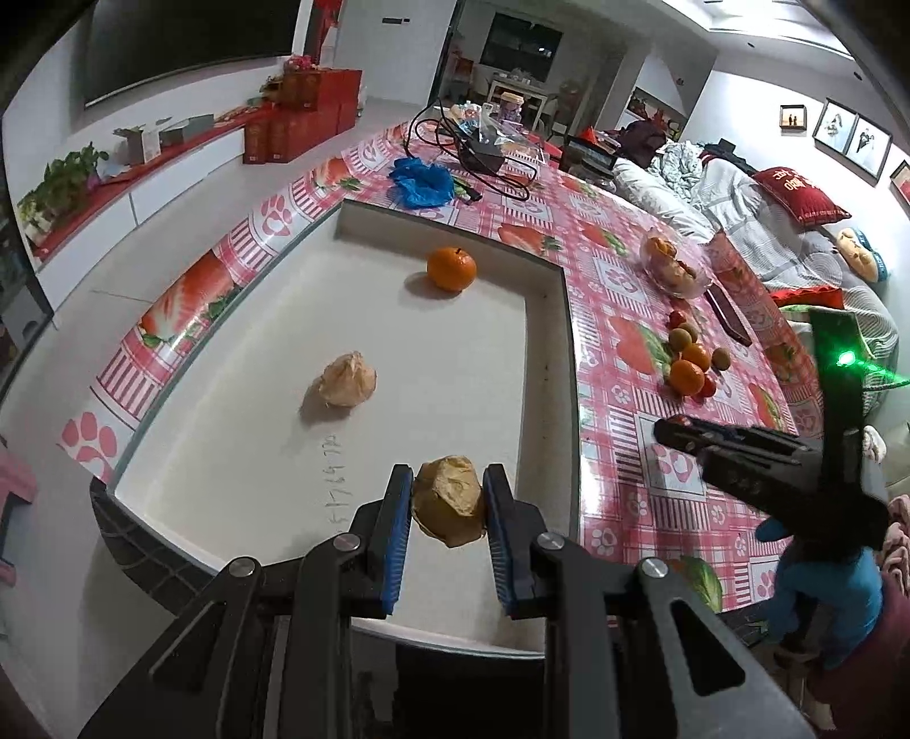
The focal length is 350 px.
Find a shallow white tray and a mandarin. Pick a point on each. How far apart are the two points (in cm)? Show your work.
Shallow white tray: at (546, 341), depth ≈ 25.9 cm
Mandarin: at (452, 268), depth ≈ 24.8 cm
Difference in the image plane ≈ 9.0 cm
Depth difference = 25.9 - 24.8 = 1.1 cm
Distance = sqrt(difference in the image plane^2 + depth difference^2) = sqrt(9.0^2 + 1.1^2) = 9.1 cm
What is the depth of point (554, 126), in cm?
417.7
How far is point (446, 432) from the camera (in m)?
0.193
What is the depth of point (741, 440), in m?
0.170
